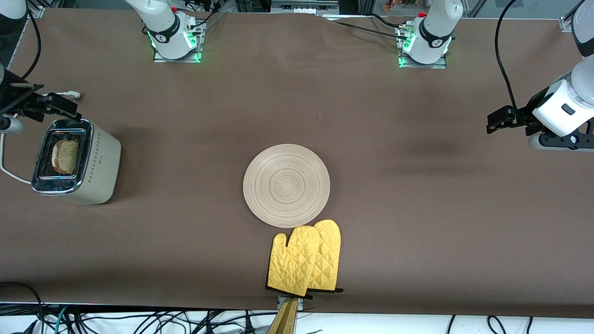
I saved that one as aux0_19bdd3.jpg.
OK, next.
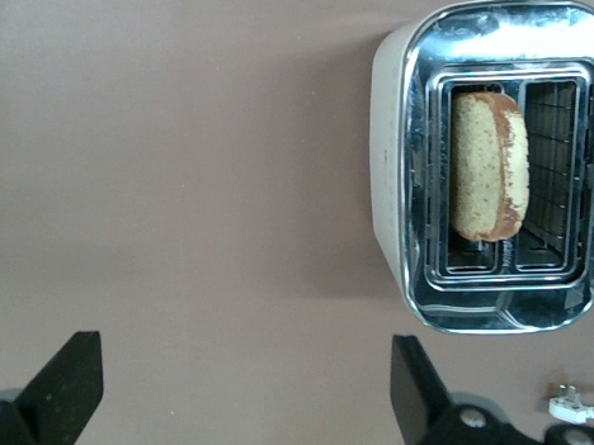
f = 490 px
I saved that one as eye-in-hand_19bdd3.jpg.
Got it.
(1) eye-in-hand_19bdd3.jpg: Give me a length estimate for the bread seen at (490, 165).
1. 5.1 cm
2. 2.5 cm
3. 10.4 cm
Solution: 3
